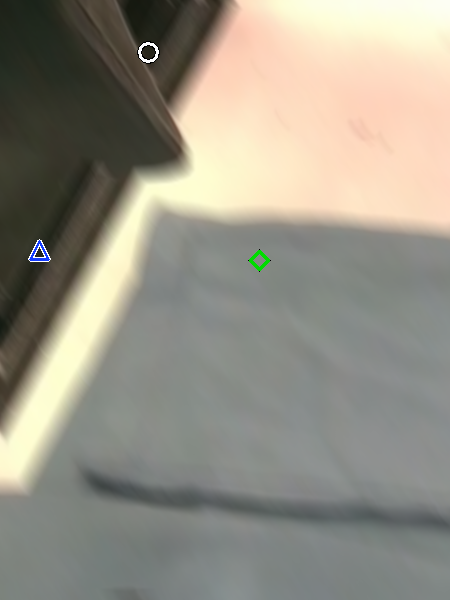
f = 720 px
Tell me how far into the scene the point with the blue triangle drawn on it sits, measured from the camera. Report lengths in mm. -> roughly 368 mm
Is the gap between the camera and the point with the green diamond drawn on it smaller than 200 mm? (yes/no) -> no
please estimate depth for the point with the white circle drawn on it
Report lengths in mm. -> roughly 452 mm
